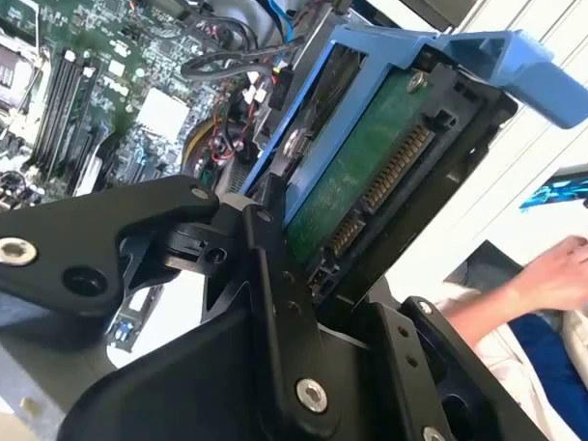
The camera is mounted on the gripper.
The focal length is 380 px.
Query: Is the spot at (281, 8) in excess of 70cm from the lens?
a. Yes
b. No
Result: b. No
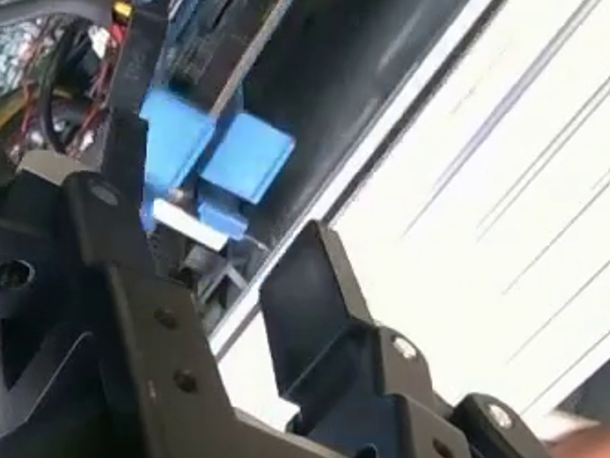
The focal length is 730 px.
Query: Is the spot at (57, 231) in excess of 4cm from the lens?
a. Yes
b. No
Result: a. Yes
